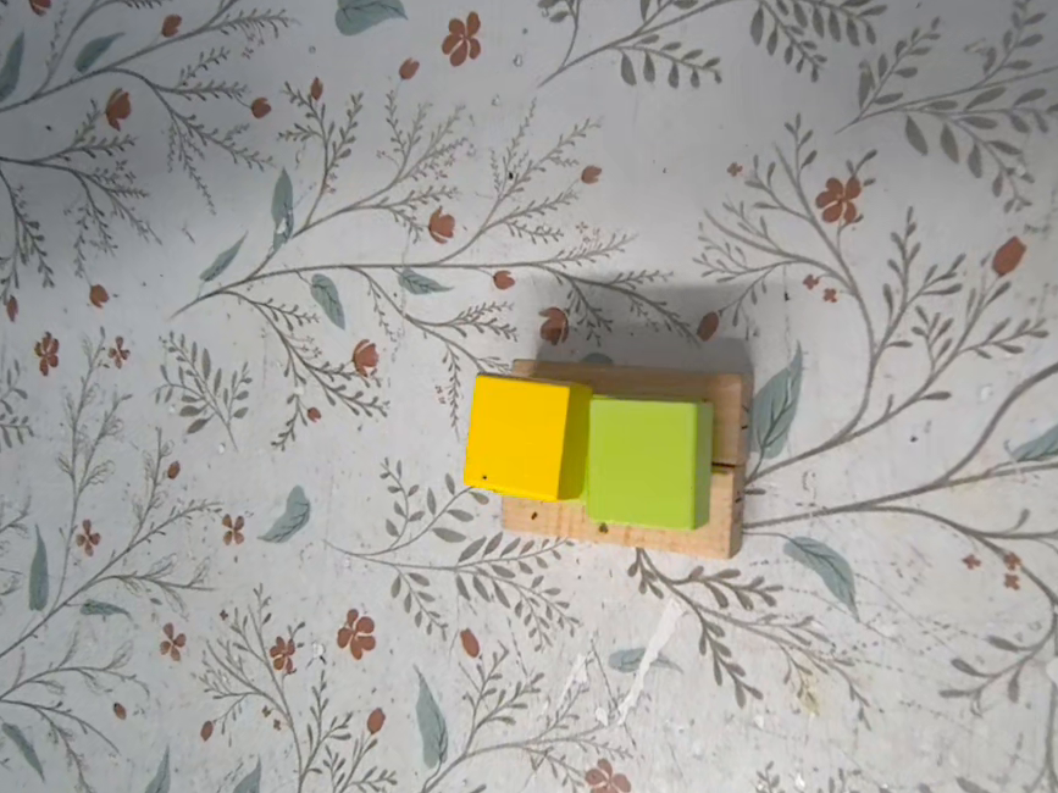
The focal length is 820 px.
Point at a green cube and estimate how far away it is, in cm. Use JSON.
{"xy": [647, 441], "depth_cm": 20.9}
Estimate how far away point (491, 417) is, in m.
0.227
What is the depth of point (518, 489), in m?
0.223
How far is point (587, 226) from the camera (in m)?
0.266
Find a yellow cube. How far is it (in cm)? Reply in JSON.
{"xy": [525, 450], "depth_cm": 22.2}
